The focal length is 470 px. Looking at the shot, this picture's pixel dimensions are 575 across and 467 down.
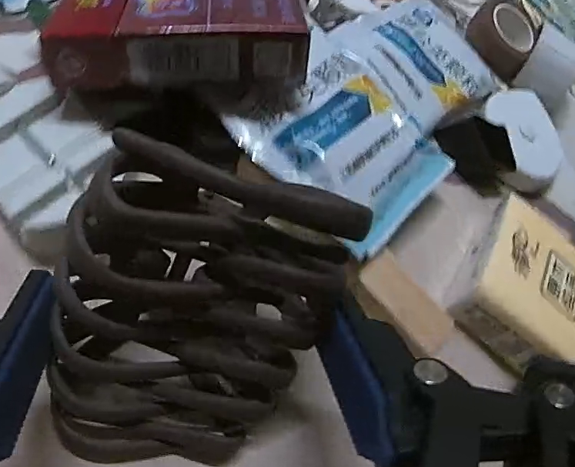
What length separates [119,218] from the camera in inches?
3.66

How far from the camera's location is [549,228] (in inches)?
6.87

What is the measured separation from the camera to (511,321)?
0.156m

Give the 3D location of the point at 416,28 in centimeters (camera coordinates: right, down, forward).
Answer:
(6.9, -9.9, 21.9)

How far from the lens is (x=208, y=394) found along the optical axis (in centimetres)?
11.1

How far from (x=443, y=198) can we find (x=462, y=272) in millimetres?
34

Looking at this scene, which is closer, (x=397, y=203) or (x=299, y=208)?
(x=299, y=208)

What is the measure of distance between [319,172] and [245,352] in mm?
73

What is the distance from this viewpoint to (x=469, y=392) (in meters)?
0.081

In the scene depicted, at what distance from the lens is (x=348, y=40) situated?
0.661 feet

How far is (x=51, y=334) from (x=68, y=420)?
1.58 inches

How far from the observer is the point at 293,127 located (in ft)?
0.529

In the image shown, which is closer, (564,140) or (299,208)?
(299,208)

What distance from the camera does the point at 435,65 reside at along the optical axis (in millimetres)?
210

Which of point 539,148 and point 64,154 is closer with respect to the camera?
point 64,154

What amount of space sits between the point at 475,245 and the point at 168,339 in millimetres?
139

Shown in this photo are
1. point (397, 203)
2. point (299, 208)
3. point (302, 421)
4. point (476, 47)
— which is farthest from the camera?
point (476, 47)

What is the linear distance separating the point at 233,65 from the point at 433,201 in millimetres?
103

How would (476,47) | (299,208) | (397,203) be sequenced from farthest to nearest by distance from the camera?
(476,47), (397,203), (299,208)

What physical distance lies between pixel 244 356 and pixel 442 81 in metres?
0.162

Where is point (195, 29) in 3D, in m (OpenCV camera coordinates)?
(-0.027, -0.063, 0.135)

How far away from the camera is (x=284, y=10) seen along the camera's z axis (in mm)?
146

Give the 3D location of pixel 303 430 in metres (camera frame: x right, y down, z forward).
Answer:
(0.008, 0.063, 0.144)
